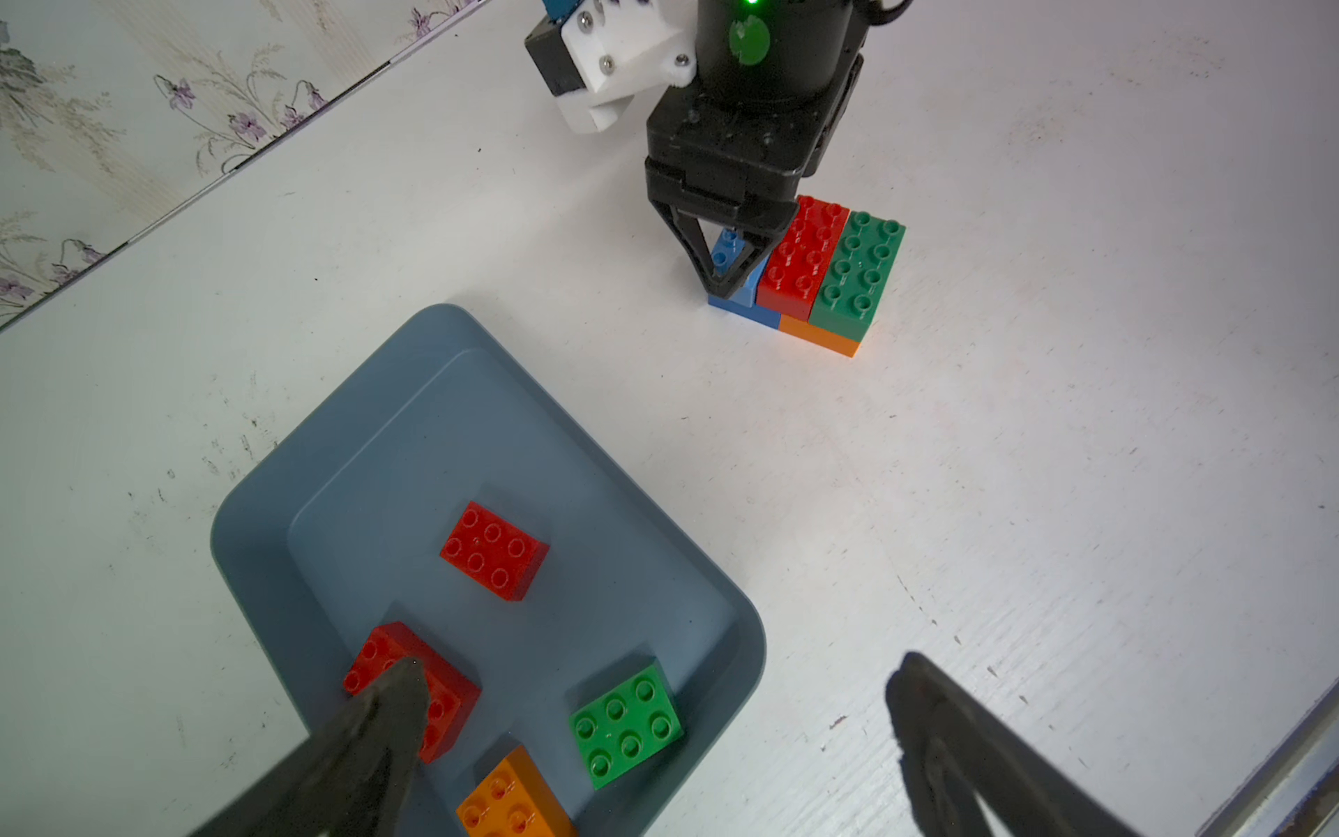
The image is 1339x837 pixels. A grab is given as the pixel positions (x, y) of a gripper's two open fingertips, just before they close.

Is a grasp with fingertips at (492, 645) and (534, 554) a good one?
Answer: No

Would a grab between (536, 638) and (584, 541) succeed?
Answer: No

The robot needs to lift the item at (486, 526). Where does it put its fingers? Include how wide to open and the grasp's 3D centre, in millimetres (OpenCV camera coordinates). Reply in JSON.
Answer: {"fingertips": [[478, 598], [528, 507]], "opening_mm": 54, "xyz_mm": [-91, 76, 271]}

